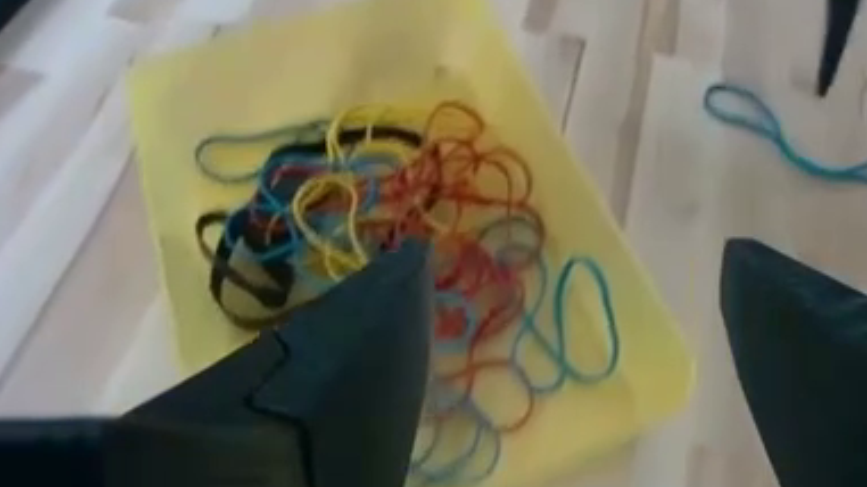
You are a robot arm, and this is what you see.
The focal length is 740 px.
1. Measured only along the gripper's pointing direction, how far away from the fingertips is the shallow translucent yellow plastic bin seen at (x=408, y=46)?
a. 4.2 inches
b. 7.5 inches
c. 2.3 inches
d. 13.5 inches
d. 13.5 inches
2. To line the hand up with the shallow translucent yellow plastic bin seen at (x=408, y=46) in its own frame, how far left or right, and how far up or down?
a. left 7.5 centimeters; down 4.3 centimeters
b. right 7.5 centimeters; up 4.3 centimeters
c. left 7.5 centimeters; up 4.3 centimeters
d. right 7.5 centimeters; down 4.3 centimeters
a. left 7.5 centimeters; down 4.3 centimeters
